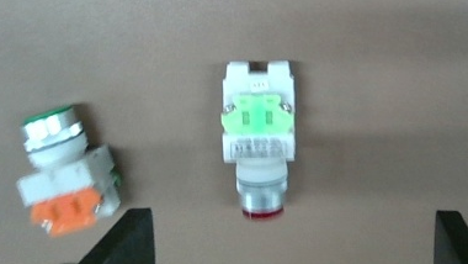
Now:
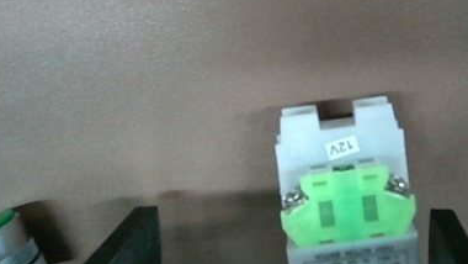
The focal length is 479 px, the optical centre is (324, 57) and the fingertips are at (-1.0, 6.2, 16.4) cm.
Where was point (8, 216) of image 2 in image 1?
[67, 107]
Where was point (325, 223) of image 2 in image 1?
[244, 122]
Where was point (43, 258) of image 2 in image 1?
[85, 134]
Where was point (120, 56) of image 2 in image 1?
[140, 23]
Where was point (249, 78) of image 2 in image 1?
[214, 44]
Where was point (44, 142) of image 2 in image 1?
[91, 68]
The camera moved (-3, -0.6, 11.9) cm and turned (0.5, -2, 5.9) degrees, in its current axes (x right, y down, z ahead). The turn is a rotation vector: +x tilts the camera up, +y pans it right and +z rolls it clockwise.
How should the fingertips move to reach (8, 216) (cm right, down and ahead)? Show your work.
Match in image 1: (67, 107)
Lens distortion: small
With the camera's turn undone = (67, 107) rotated by (-0.5, 2, -5.9) degrees = (94, 135)
Shift in x = 94 − 8 = 86 px
Pixels from centre = 94 − 324 = -230 px
Depth = (focal length × move right − pixels from centre × move ahead) ÷ shift = (479 × (-3) − (-230) × 11.9) ÷ 86 = (-1437 − (-2737)) ÷ 86 = 1300 ÷ 86 = 15.1 cm
Right of the camera ≈ -10.1 cm
Down from the camera ≈ 5.1 cm
Offset = (right, down, depth) − fingertips = (-10.1, 5.1, 15.1) − (-1.0, 6.2, 16.4) = (-9.1, -1.1, -1.3) cm
Would the fingertips close on that exact spot? no
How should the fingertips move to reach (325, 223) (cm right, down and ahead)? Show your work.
Match in image 1: (244, 122)
Lens distortion: small
With the camera's turn undone = (244, 122) rotated by (-0.5, 2, -5.9) degrees = (268, 133)
Shift in y = 133 − 223 = -90 px
Pixels from centre = 133 − 57 = 76 px
Depth = (focal length × move down − pixels from centre × move ahead) ÷ shift = (479 × (-0.6) − 76 × 11.9) ÷ (-90) = (-287.4 − 904.4) ÷ (-90) = -1191.8 ÷ (-90) = 13.2 cm
Right of the camera = (x − centre x) × depth ÷ focal length = (325 − 324) × 13.2 ÷ 479 = 0.0 cm
Down from the camera = (y − centre y) × depth ÷ focal length = (223 − 57) × 13.2 ÷ 479 = 4.6 cm
Offset = (right, down, depth) − fingertips = (0.0, 4.6, 13.2) − (-1.0, 6.2, 16.4) = (1.0, -1.6, -3.2) cm
Would the fingertips close on that exact spot? no
